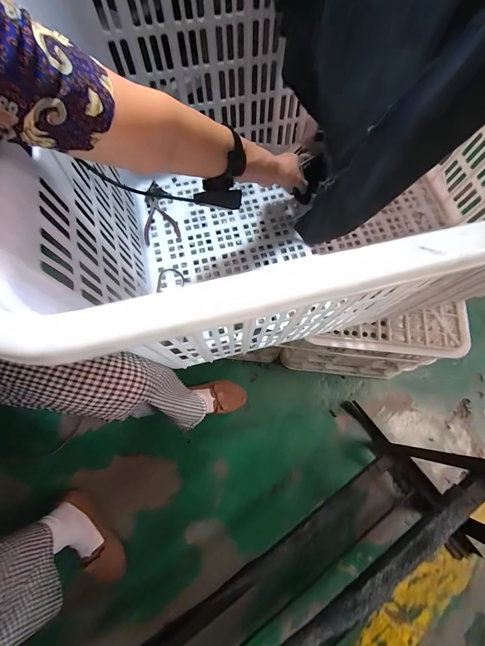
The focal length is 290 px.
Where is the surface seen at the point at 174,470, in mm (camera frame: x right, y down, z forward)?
(-187, 403, 792)

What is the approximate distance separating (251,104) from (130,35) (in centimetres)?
23.9

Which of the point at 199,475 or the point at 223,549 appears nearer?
the point at 223,549

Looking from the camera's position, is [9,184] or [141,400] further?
[141,400]

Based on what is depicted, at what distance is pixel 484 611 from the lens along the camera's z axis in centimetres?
69.1

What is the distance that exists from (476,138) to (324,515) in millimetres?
844

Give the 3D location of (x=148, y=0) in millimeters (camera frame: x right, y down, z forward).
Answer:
(-142, -486, 438)

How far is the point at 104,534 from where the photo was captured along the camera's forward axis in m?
0.71

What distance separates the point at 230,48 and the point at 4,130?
18.77 inches

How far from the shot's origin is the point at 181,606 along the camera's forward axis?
28.46 inches

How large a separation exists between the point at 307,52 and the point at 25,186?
1.637 feet

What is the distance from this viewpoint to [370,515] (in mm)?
695

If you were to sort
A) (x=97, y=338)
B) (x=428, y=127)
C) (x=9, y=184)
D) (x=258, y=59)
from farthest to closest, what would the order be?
(x=258, y=59) > (x=428, y=127) > (x=9, y=184) > (x=97, y=338)

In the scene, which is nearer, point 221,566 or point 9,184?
point 9,184

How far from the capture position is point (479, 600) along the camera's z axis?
70.7cm

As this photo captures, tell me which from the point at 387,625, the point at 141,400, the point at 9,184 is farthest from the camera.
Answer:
the point at 387,625

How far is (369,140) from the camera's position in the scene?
0.39 metres

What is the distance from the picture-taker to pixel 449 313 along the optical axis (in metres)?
0.61

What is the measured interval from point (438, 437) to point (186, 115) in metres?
0.94

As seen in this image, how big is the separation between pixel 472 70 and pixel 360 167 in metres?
0.18

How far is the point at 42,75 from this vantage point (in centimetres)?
20.1

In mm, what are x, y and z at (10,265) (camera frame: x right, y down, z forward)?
(-185, -46, 231)

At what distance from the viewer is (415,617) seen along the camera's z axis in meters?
0.69
